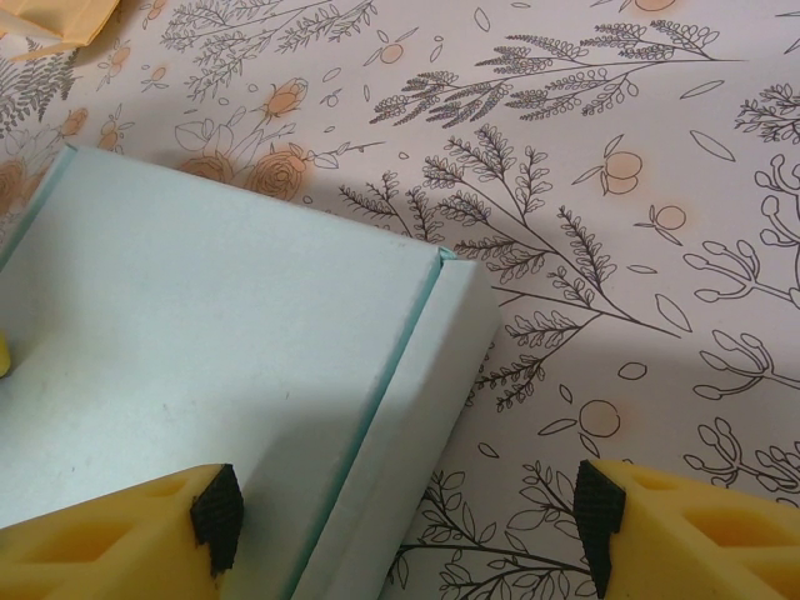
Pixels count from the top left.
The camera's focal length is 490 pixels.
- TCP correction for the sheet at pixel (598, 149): Right 5.5 centimetres and up 5.2 centimetres
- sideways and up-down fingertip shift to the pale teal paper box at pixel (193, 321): Left 5.2 centimetres and up 1.7 centimetres
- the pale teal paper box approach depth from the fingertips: 3.6 centimetres
